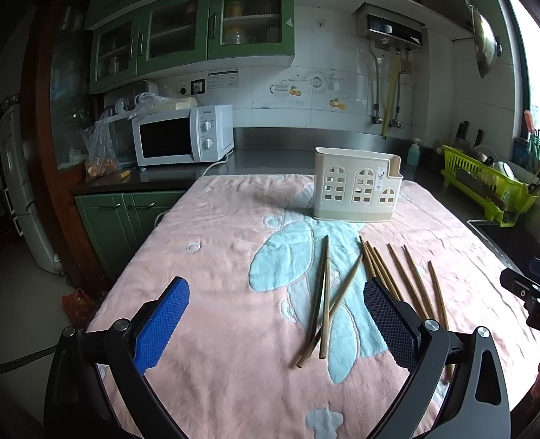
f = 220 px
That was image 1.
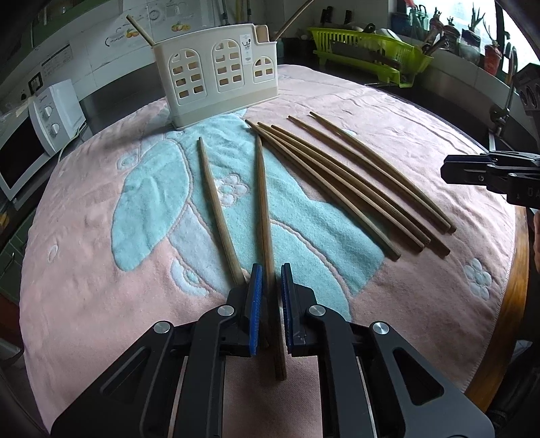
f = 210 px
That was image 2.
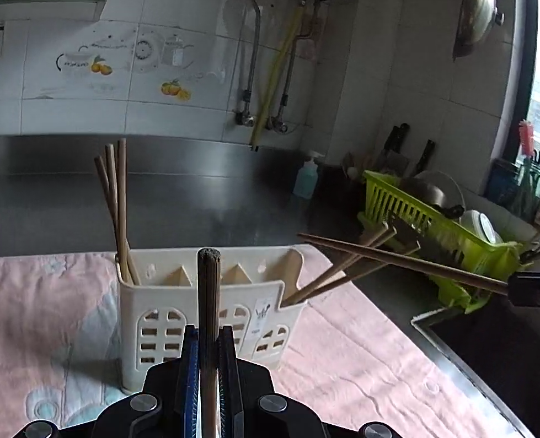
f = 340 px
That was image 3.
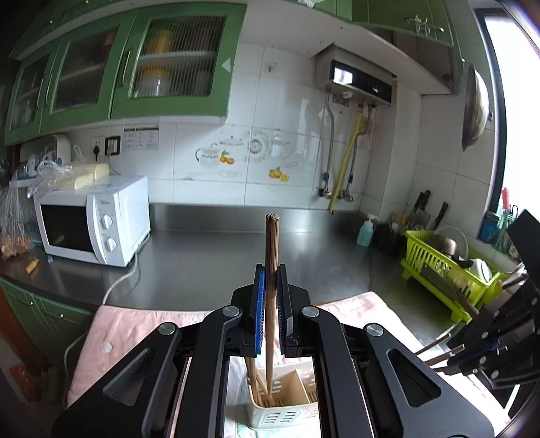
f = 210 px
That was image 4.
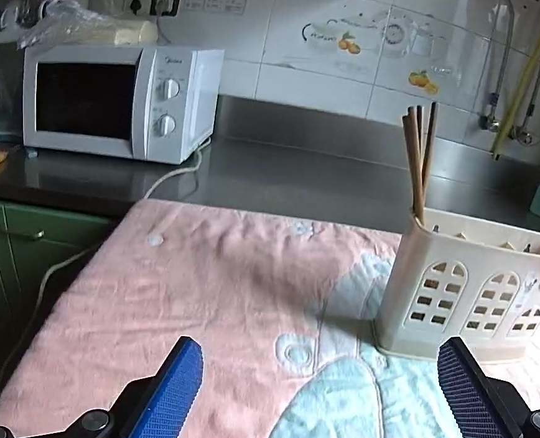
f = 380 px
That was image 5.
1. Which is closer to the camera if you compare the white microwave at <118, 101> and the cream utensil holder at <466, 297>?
The cream utensil holder.
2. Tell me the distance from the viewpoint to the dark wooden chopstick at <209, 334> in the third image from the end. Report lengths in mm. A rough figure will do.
109 mm.
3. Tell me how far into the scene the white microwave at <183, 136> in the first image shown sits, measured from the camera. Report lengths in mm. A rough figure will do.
831 mm.
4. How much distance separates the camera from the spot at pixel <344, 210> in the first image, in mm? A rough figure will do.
438 mm.
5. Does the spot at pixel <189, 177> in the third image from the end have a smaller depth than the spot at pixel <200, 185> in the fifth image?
No.
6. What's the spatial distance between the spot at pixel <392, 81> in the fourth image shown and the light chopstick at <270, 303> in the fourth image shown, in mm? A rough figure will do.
1156 mm.
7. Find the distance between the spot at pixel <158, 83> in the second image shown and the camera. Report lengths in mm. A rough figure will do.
751 mm.
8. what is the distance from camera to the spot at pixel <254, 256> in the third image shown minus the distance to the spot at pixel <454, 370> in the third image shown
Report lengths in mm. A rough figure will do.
-118 mm.
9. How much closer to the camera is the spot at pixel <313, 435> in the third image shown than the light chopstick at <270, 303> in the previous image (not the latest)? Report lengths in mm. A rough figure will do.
52 mm.
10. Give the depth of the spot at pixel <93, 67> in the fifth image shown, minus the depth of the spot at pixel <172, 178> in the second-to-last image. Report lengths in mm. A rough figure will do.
-110 mm.
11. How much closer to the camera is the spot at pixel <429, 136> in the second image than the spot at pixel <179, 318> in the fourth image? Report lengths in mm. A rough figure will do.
169 mm.
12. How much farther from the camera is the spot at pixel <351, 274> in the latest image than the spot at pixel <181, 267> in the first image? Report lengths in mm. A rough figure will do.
173 mm.
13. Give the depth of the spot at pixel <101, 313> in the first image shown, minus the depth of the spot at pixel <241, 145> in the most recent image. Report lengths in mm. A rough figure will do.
-831 mm.
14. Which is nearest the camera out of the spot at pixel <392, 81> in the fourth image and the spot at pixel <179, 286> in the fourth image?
The spot at pixel <179, 286> in the fourth image.
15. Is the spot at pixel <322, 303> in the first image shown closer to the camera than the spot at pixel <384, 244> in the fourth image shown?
Yes.
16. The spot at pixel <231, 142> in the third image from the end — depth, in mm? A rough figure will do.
1170 mm.
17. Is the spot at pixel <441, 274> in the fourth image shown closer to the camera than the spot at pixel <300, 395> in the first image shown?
No.
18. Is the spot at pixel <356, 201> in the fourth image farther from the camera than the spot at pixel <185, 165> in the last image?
Yes.
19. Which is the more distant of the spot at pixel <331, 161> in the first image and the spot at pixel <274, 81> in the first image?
The spot at pixel <274, 81> in the first image.
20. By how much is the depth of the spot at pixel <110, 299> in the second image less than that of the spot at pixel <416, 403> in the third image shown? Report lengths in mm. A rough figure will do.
270 mm.
